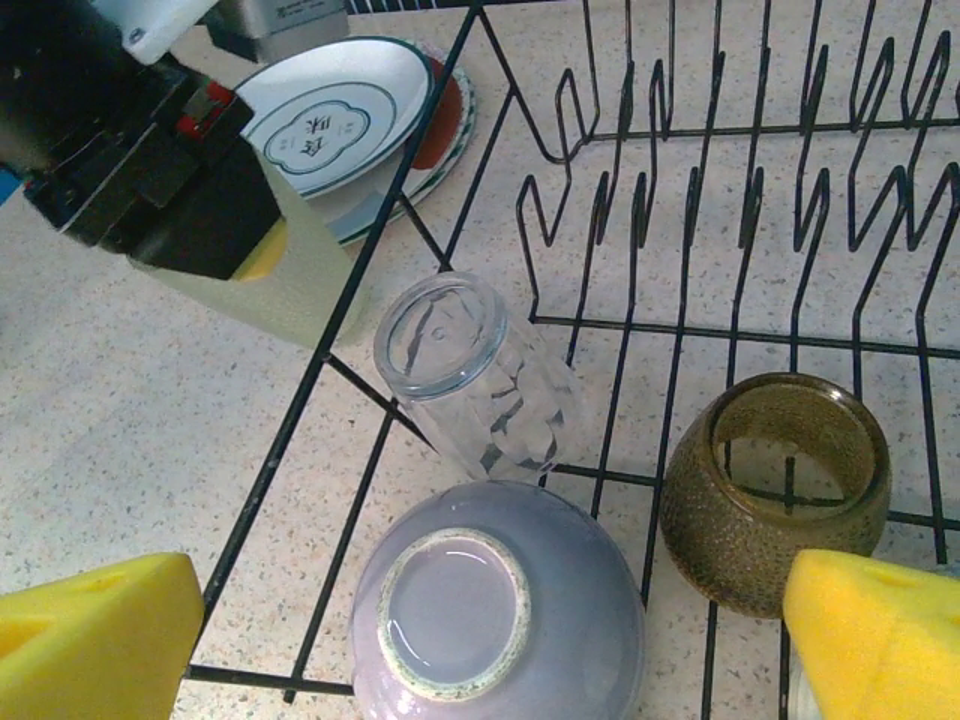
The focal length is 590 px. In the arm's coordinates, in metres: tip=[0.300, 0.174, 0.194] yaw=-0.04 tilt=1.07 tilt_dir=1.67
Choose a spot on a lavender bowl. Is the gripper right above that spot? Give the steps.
Lavender bowl: at (498, 608)
Where the gripper would land: (573, 666)
Offset right in the picture ≈ -0.021 m
Offset up in the picture ≈ 0.016 m
Picture right, in the arm's axes = (cos(yaw), sin(yaw)) = (cos(-0.04), sin(-0.04)) = (0.999, -0.040)
Picture up, in the arm's axes = (-sin(yaw), cos(yaw)) = (0.040, 0.999)
Move = offset right * picture right + offset up * picture up = -0.021 * (0.999, -0.040) + 0.016 * (0.040, 0.999) = (-0.020, 0.017) m
Goal = tip + move = (0.300, 0.174) + (-0.020, 0.017) = (0.280, 0.191) m
Distance to move = sqrt((-0.020)^2 + 0.017^2) = 0.026 m
Lined up (within 0.02 m)? 0.026 >= 0.02, so no
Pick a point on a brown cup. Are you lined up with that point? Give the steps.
Brown cup: at (735, 536)
Where the gripper would land: (573, 666)
Offset right in the picture ≈ 0.053 m
Offset up in the picture ≈ 0.033 m
Picture right, in the arm's axes = (cos(yaw), sin(yaw)) = (cos(-0.04), sin(-0.04)) = (0.999, -0.040)
Picture up, in the arm's axes = (-sin(yaw), cos(yaw)) = (0.040, 0.999)
Move = offset right * picture right + offset up * picture up = 0.053 * (0.999, -0.040) + 0.033 * (0.040, 0.999) = (0.054, 0.031) m
Goal = tip + move = (0.300, 0.174) + (0.054, 0.031) = (0.354, 0.205) m
Distance to move = sqrt(0.054^2 + 0.031^2) = 0.062 m
Lined up (within 0.02 m)? 0.062 >= 0.02, so no
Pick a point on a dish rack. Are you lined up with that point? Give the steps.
Dish rack: at (902, 218)
Where the gripper would land: (573, 666)
Offset right in the picture ≈ 0.183 m
Offset up in the picture ≈ 0.211 m
Picture right, in the arm's axes = (cos(yaw), sin(yaw)) = (cos(-0.04), sin(-0.04)) = (0.999, -0.040)
Picture up, in the arm's axes = (-sin(yaw), cos(yaw)) = (0.040, 0.999)
Move = offset right * picture right + offset up * picture up = 0.183 * (0.999, -0.040) + 0.211 * (0.040, 0.999) = (0.191, 0.203) m
Goal = tip + move = (0.300, 0.174) + (0.191, 0.203) = (0.491, 0.377) m
Distance to move = sqrt(0.191^2 + 0.203^2) = 0.279 m
Lined up (within 0.02 m)? 0.279 >= 0.02, so no
